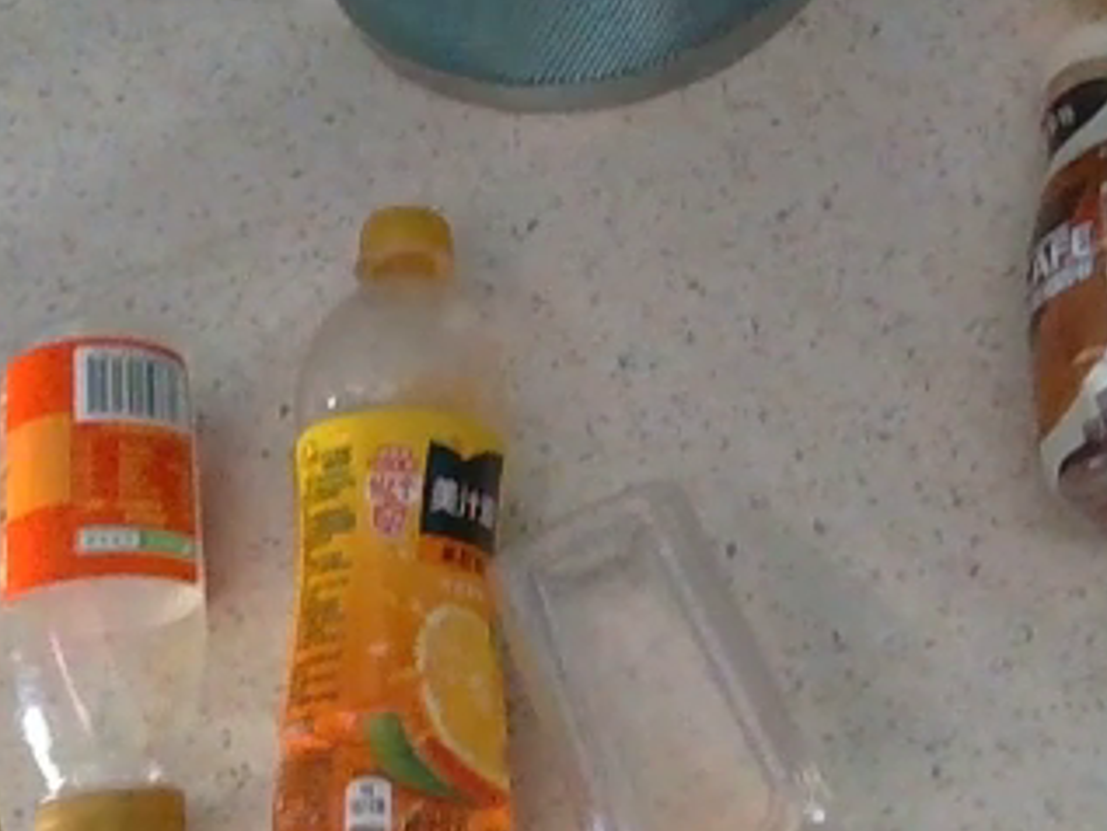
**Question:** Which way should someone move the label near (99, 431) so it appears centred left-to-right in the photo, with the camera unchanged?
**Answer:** right

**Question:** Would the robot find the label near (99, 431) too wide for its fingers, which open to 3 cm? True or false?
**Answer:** true

